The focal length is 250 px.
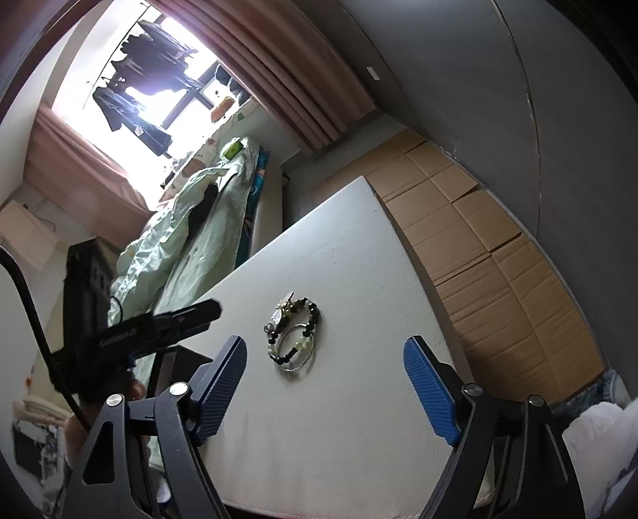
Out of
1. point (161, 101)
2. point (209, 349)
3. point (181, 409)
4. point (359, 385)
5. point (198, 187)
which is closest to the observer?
point (181, 409)

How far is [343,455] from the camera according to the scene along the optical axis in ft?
0.477

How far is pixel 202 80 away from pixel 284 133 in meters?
1.397

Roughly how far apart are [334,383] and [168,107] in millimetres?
3055

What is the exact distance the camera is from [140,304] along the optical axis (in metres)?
0.789

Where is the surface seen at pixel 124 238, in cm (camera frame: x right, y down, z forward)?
(-193.8, -36.0, 181.2)

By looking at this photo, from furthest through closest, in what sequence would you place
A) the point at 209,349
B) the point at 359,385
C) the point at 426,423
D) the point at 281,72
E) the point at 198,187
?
the point at 281,72 → the point at 198,187 → the point at 209,349 → the point at 359,385 → the point at 426,423

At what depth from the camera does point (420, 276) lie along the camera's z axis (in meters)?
0.194

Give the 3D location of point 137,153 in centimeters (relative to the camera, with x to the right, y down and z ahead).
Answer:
(-197.5, -129.6, 183.0)

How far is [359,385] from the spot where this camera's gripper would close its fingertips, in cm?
6.9

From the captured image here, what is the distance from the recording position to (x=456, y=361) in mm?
141

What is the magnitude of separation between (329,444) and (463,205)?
0.798 metres

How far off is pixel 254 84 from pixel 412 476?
172.7 centimetres

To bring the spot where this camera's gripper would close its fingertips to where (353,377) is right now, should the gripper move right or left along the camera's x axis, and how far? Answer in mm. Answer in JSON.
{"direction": "right", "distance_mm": 24}

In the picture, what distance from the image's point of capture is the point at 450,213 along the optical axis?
716mm

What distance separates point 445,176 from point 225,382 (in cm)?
97.5

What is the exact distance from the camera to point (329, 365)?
0.657ft

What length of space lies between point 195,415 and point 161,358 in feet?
1.188

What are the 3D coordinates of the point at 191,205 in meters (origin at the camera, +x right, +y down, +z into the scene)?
(-0.489, -0.261, 0.800)

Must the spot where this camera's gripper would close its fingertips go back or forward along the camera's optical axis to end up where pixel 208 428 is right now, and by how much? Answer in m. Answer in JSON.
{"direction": "back", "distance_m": 0.063}

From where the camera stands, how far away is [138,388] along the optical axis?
154mm

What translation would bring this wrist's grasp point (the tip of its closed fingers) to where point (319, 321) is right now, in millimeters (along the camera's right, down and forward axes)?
(-4, 8, 104)

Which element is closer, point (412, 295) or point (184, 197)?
point (412, 295)

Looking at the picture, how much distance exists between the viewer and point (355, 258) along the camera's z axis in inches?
9.60

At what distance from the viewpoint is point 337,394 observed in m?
0.179

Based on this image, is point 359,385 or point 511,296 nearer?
point 359,385

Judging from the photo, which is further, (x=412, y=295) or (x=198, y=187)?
(x=198, y=187)
